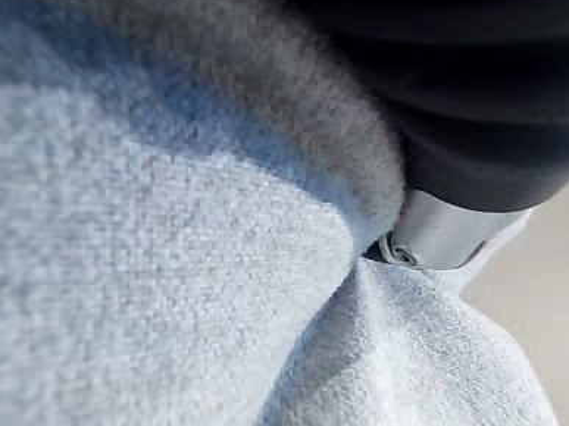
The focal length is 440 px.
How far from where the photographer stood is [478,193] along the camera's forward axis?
0.095 meters

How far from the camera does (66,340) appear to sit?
0.220ft

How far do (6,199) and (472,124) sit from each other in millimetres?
75

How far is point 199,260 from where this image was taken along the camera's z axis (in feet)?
0.263

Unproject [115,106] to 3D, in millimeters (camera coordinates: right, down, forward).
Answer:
(-27, -17, 69)

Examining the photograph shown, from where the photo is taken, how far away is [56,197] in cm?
6.5

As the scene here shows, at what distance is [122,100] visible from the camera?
6.9cm

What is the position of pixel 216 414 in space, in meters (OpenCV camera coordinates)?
(-0.013, 0.039, 0.088)

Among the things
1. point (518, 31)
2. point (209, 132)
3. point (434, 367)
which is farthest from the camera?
point (434, 367)

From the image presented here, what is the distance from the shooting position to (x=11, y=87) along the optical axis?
0.059m

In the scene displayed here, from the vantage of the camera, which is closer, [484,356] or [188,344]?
[188,344]

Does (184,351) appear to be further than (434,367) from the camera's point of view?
No

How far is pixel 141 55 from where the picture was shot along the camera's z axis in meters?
0.070

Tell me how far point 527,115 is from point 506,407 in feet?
0.223

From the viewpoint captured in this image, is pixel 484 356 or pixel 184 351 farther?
pixel 484 356

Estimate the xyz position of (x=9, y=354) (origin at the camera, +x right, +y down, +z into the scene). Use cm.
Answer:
(-3.9, 2.0, 6.2)

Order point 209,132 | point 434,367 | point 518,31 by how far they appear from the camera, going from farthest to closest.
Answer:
1. point 434,367
2. point 209,132
3. point 518,31

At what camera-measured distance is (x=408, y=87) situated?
0.073 meters

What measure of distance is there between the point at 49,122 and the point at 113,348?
37mm

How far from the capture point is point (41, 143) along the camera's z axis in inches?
2.46

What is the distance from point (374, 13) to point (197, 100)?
0.107 ft
